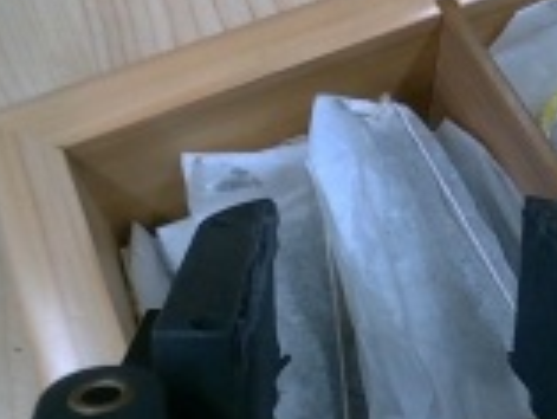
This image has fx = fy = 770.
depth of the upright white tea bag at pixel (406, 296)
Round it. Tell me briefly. It's 11 centimetres away.
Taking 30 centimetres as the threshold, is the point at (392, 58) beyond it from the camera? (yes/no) No.
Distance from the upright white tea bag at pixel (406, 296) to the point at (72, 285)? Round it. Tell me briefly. roughly 5 centimetres
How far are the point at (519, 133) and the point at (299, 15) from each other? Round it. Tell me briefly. approx 4 centimetres
